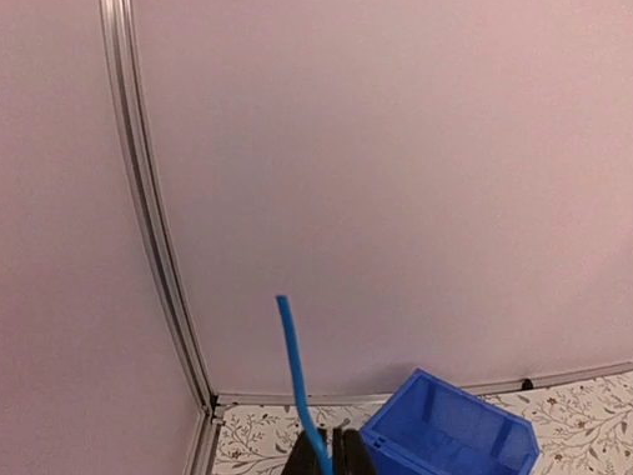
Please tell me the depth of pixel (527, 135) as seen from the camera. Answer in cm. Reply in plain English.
Looking through the camera, pixel (527, 135) is about 51.6 cm away.
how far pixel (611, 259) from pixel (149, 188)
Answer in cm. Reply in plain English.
The distance of pixel (611, 259) from pixel (149, 188) is about 73.9 cm.
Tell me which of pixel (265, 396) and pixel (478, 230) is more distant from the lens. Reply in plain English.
Comparing pixel (265, 396) with pixel (478, 230), the object at greater depth is pixel (265, 396).
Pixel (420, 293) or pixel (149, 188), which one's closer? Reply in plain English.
Between pixel (149, 188) and pixel (420, 293), the one that comes first in depth is pixel (149, 188).
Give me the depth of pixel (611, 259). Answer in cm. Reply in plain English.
The range from the camera to pixel (611, 259) is 60.3 cm.
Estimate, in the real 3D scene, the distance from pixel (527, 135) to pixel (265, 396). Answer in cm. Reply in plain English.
The actual distance between pixel (527, 135) and pixel (265, 396) is close to 62.7 cm.
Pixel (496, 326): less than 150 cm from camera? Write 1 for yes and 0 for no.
1
